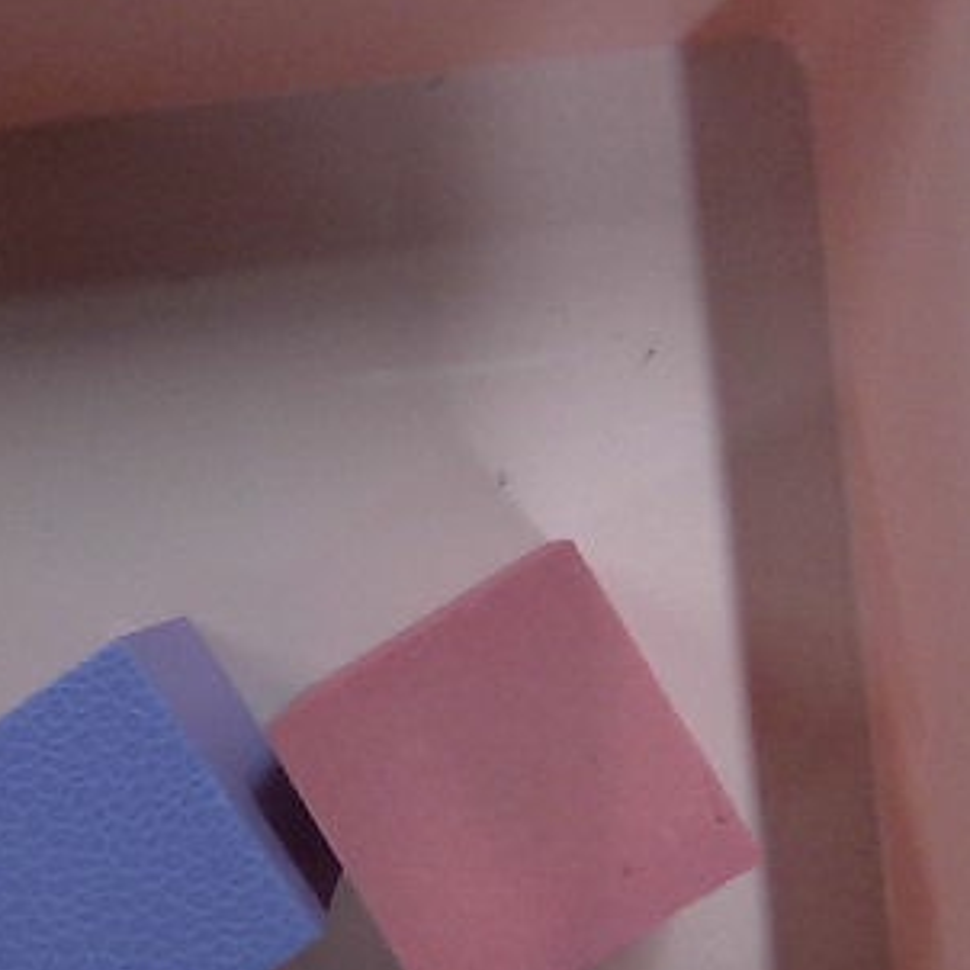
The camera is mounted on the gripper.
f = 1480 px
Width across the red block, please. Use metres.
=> I'd say 0.063 meters.
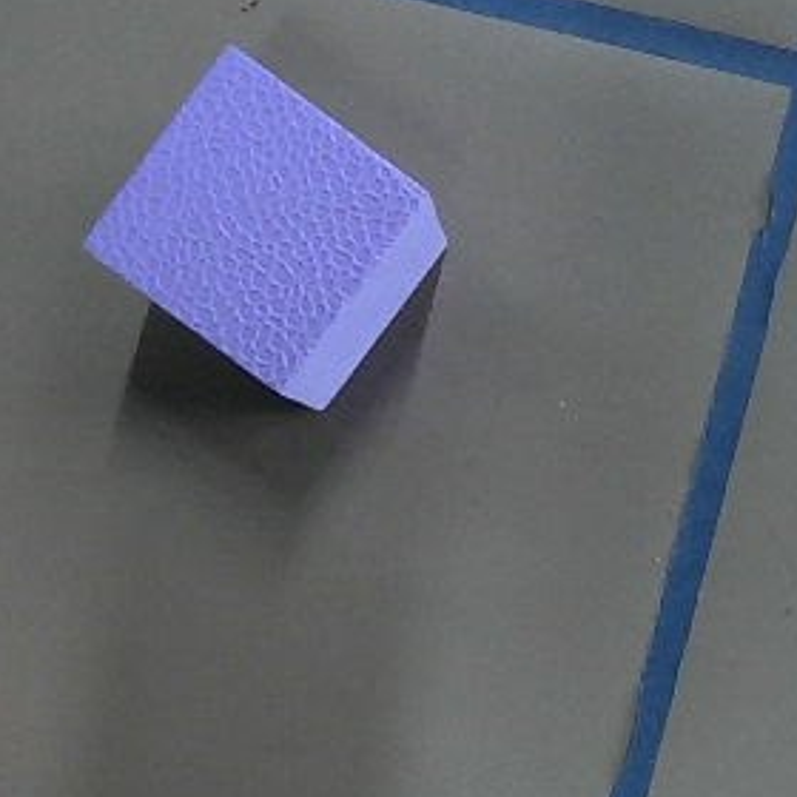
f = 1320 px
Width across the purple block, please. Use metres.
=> I'd say 0.073 meters.
